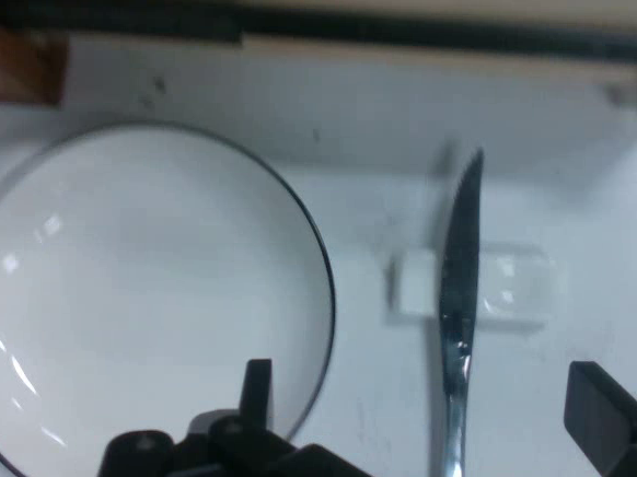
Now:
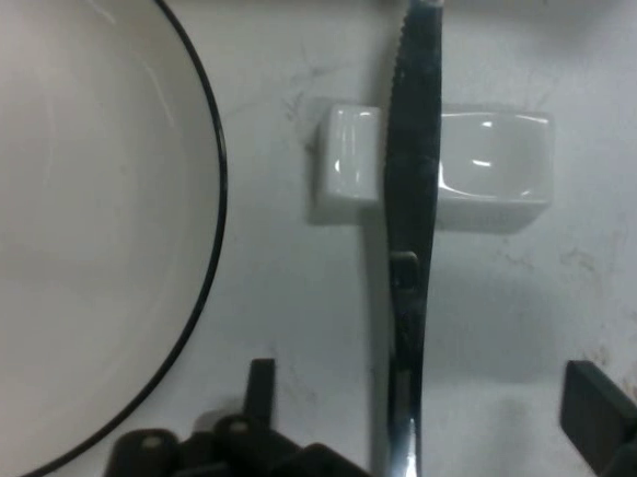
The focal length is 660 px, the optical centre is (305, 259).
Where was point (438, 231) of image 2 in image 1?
[478, 329]
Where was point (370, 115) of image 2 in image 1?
[430, 255]
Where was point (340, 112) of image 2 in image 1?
[410, 252]
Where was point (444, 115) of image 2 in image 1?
[481, 256]
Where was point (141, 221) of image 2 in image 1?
[276, 323]
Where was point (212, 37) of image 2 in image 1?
[322, 196]
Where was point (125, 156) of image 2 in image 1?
[265, 279]
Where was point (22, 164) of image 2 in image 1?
[199, 284]
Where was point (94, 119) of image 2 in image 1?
[245, 254]
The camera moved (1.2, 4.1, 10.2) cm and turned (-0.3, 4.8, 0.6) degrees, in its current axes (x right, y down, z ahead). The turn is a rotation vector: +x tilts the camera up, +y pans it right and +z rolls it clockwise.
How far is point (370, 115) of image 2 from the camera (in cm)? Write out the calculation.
In image 1: (430, 255)
Lens distortion: small
Without the rotation = (430, 255) rotated by (0.3, -4.8, -0.6) degrees = (373, 251)
Parallax in y = 251 − 115 = 136 px
Pixels from centre = 251 − 259 = -8 px
Depth = (focal length × move down − pixels from centre × move ahead) ÷ parallax = (660 × 4.1 − (-8) × 10.2) ÷ 136 = (2706 − (-81.6)) ÷ 136 = 2787.6 ÷ 136 = 20.5 cm
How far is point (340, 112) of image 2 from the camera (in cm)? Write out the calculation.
In image 1: (410, 252)
Lens distortion: small
Without the rotation = (410, 252) rotated by (0.3, -4.8, -0.6) degrees = (354, 248)
Parallax in y = 248 − 112 = 136 px
Pixels from centre = 248 − 259 = -11 px
Depth = (focal length × move down − pixels from centre × move ahead) ÷ parallax = (660 × 4.1 − (-11) × 10.2) ÷ 136 = (2706 − (-112.2)) ÷ 136 = 2818.2 ÷ 136 = 20.7 cm
